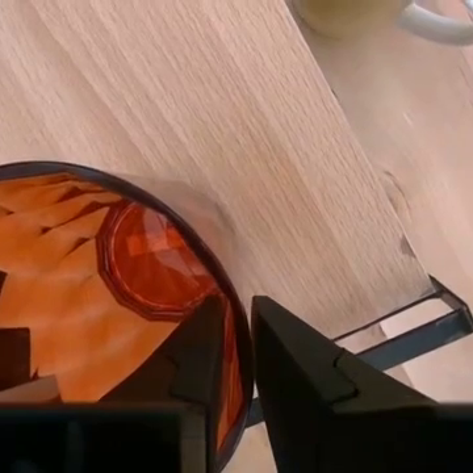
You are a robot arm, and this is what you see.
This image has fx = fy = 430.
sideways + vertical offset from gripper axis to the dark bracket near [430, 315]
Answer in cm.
right by 8.0 cm, down by 3.2 cm
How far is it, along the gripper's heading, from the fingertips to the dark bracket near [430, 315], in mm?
approximately 50 mm
